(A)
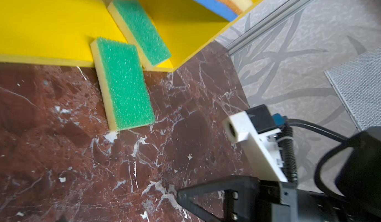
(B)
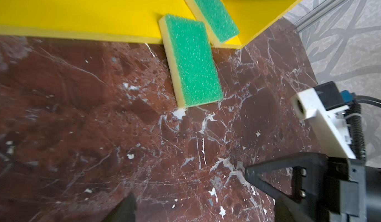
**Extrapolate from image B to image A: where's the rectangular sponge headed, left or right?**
left

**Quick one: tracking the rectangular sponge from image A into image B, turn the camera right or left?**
right

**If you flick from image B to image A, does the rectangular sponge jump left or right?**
left

